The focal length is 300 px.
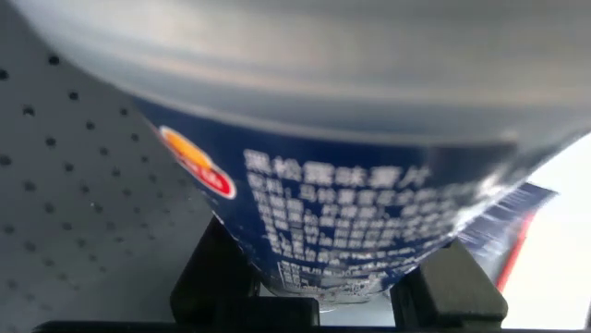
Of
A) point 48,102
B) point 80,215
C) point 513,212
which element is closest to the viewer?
point 48,102

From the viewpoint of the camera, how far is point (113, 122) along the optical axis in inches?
8.90

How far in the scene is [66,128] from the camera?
20.3 centimetres

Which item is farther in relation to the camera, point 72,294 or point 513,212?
point 513,212

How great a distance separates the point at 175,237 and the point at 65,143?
5.93 inches

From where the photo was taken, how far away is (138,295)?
27.8 centimetres

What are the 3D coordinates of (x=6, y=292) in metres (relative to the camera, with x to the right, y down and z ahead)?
(-0.218, 0.092, 0.223)

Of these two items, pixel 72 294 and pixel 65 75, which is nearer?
pixel 65 75

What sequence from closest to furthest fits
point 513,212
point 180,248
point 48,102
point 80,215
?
point 48,102
point 80,215
point 180,248
point 513,212

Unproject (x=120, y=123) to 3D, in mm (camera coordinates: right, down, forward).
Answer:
(-136, -36, 231)

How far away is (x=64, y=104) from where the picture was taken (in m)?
0.195

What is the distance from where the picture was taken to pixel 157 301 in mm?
279

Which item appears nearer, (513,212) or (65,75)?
(65,75)

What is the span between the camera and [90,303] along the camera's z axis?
0.881ft

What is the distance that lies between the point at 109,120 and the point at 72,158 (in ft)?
0.122

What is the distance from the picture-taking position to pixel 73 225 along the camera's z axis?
24.0 centimetres

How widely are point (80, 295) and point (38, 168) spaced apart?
135 mm

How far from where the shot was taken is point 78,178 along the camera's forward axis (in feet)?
0.742

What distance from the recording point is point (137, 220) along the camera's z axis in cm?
29.1

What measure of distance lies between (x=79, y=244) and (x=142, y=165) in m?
0.084

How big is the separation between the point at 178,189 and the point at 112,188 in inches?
2.70

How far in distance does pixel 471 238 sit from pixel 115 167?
39.3cm

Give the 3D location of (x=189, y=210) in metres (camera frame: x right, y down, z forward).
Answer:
(-0.119, 0.046, 0.336)
